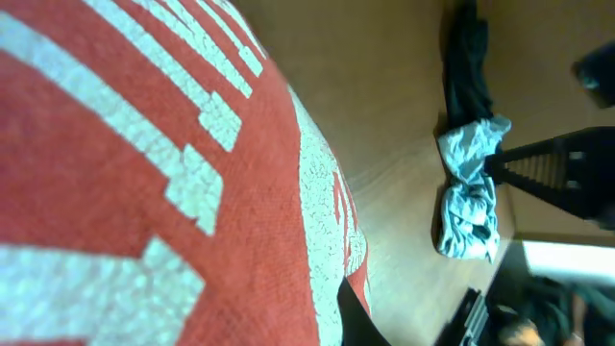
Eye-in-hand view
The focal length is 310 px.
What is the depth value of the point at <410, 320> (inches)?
18.2 inches

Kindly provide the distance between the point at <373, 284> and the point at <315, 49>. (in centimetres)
30.3 centimetres

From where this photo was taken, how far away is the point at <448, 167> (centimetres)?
57.7 centimetres

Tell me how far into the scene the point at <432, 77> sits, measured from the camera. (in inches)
22.2 inches

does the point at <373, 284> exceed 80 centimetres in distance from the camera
nope

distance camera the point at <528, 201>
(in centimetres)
81.7 centimetres

